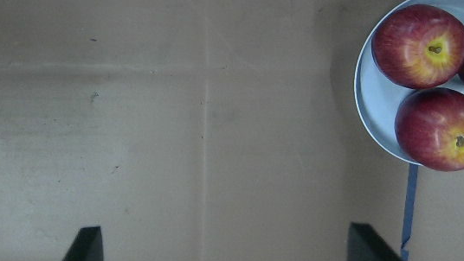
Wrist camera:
Operator: Looking at a transparency of this image from the side where it reads correctly, is the apple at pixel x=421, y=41 to the left or right?
Robot: Right.
Operator: Suppose two copies of the apple slid sideways at the same speed in opposite directions. Which way, left or right, is the one that exits the photo first going?
Robot: Right.
